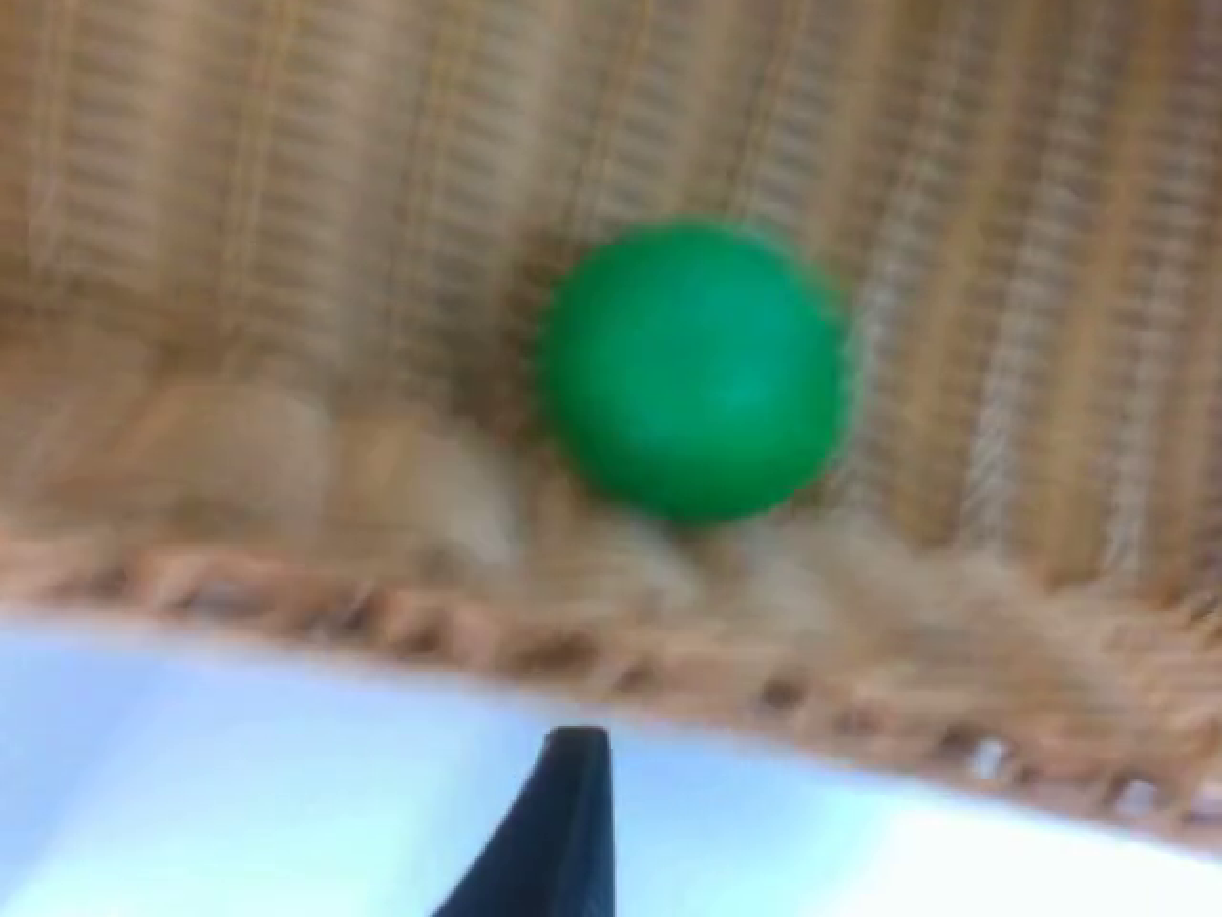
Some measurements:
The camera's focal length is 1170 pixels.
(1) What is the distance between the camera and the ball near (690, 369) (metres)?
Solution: approx. 0.150 m
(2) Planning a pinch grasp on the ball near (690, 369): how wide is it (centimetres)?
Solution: approx. 4.4 cm
